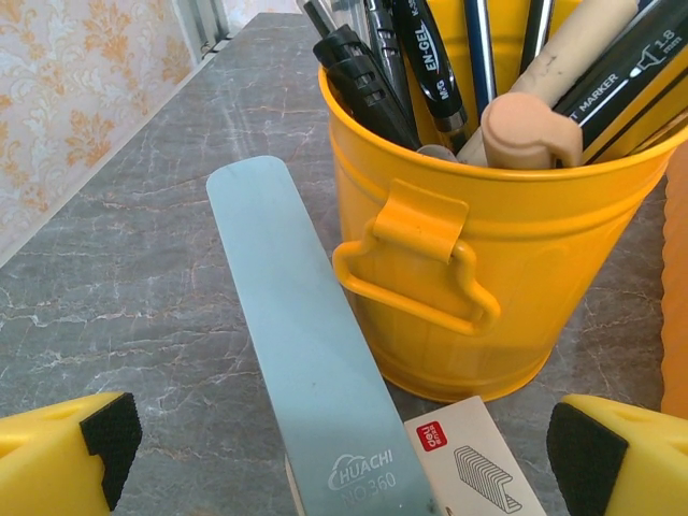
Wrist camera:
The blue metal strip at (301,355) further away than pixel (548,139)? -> Yes.
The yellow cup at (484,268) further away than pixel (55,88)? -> No.
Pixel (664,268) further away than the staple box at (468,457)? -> Yes.
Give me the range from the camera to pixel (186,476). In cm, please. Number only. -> 15.6
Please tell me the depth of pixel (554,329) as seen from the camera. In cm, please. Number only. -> 13.7
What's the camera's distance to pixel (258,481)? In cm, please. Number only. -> 15.3
